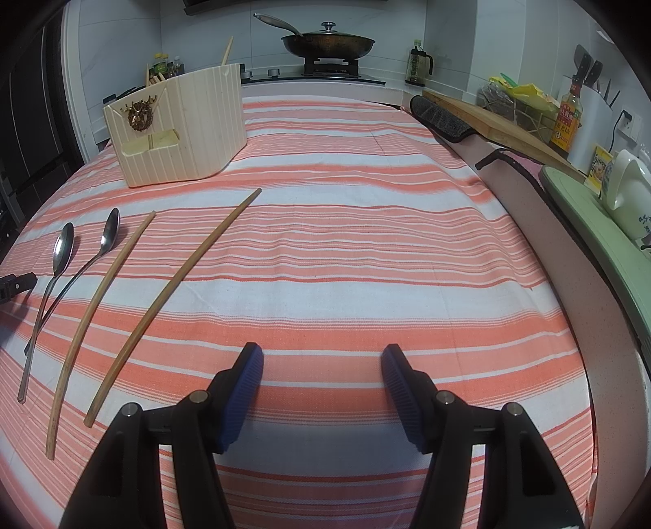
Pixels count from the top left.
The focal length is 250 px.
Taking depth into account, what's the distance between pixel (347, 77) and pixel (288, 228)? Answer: ~73.0 cm
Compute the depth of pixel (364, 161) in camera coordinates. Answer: ~25.7 cm
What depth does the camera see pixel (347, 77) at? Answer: ~58.7 cm
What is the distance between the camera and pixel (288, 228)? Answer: ~18.4 cm
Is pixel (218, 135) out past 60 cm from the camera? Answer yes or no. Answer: no
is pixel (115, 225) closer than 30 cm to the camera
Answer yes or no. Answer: yes
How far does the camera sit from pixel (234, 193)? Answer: ~21.7 cm
